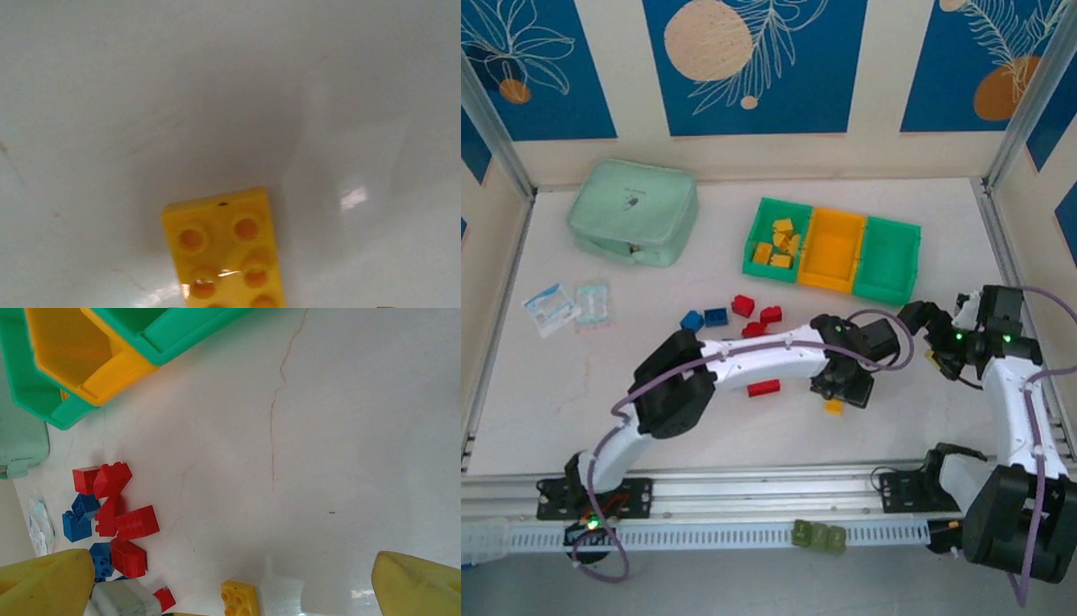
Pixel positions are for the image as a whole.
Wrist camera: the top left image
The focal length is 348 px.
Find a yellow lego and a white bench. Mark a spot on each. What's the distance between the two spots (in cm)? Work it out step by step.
Yellow lego: pixel (229, 280), depth ≈ 10.7 cm
White bench: pixel (414, 117), depth ≈ 11.0 cm
Offset in the image plane ≈ 7.7 cm
Depth offset = 11.0 − 10.7 = 0.3 cm
Straight-line distance = √(offset in the image plane² + depth offset²) = √(7.7² + 0.3²) = 7.7 cm
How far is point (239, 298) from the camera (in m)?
0.110
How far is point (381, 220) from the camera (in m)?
0.119
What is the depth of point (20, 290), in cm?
11.0
